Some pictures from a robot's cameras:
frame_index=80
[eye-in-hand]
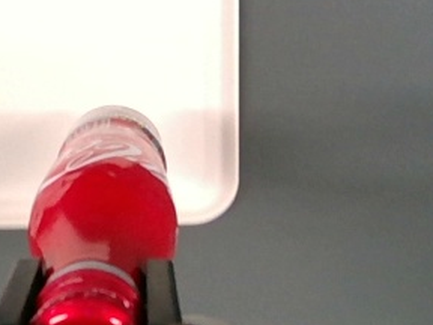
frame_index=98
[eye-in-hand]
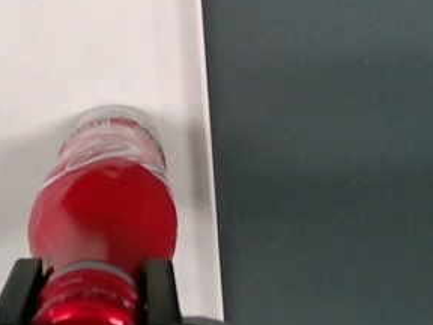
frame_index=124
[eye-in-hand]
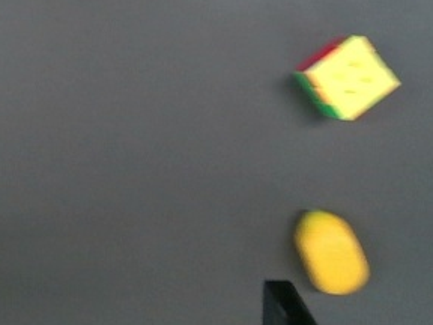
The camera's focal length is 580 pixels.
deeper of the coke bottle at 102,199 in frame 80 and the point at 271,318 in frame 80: The point at 271,318 in frame 80.
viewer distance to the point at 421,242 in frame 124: 63.4 centimetres.
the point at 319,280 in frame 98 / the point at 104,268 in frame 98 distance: 23.8 centimetres.
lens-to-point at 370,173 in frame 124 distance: 61.5 centimetres.
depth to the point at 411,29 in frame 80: 42.8 centimetres.
